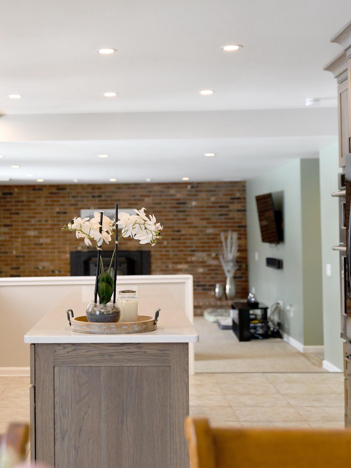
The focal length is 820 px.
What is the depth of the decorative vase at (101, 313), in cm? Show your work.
Edges: (86, 311), (120, 313)
Physical span: about 14.8 cm
Span in the image = sqrt((120 - 86)^2 + (313 - 311)^2) = 34 px
Depth = focal length * physical span / span in the image = 820 * 14.8 / 34 = 356.9 cm
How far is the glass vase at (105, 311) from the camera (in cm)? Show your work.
Edges: (86, 311), (120, 313)
Physical span: about 14.8 cm
Span in the image = sqrt((120 - 86)^2 + (313 - 311)^2) = 34 px
Depth = focal length * physical span / span in the image = 820 * 14.8 / 34 = 356.9 cm
